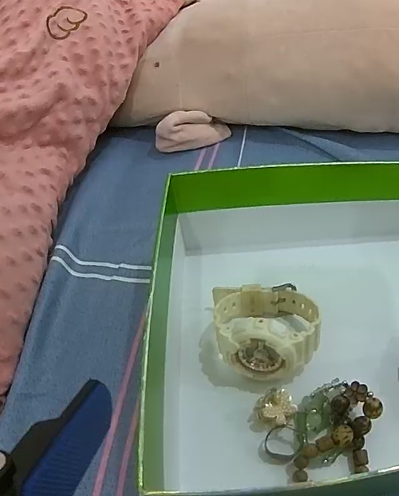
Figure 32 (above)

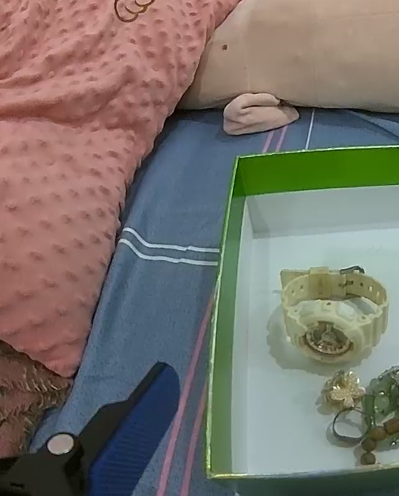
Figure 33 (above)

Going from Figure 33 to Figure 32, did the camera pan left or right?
right
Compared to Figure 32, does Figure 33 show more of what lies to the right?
no
